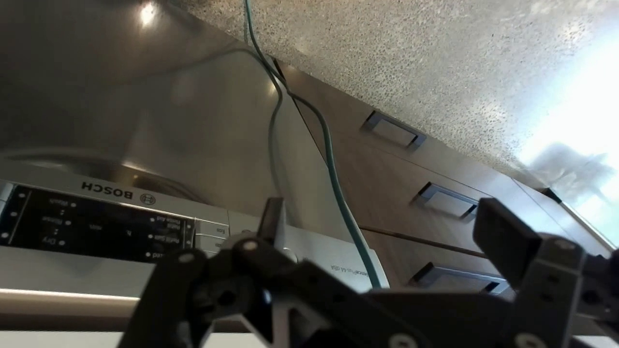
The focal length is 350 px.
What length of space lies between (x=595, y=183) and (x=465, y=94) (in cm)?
102.7

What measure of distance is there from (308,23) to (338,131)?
1.307 ft

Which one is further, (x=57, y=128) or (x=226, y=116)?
(x=226, y=116)

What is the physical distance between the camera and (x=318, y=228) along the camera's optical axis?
41.8 cm

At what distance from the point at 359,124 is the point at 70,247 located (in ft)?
2.289

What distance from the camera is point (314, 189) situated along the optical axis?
48.3cm

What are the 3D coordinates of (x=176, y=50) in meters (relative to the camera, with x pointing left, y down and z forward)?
(0.220, -0.203, 0.575)

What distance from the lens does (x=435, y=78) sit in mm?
1169

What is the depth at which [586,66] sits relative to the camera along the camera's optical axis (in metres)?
1.286

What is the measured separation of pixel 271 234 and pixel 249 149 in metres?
0.353

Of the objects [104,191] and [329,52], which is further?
[329,52]

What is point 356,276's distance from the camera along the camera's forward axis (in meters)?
0.374

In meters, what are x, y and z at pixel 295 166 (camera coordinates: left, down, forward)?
(0.024, -0.013, 0.503)

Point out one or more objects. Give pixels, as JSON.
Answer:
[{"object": "green cord", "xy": [330, 154]}]

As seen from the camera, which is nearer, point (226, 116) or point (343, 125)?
point (226, 116)

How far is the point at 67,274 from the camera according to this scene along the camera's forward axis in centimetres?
21.0

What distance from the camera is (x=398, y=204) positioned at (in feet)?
2.058

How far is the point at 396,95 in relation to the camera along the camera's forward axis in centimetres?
117.9
